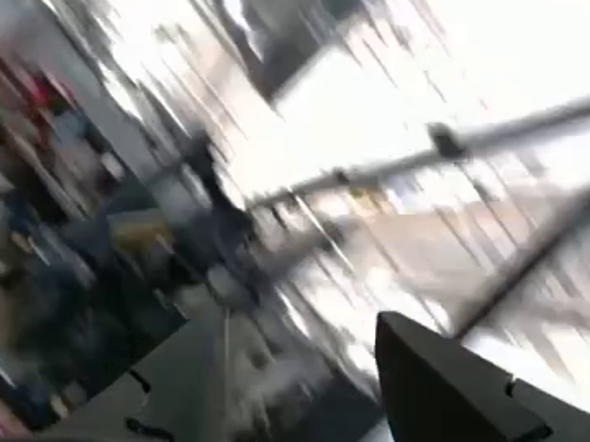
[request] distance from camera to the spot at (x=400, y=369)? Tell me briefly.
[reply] Around 0.09 m.
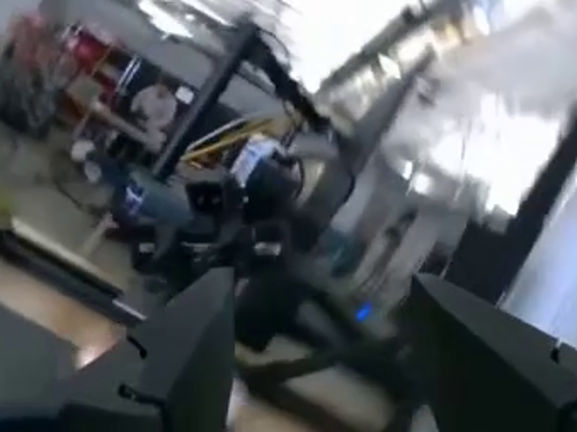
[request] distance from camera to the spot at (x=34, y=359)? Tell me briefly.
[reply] Around 0.51 m.
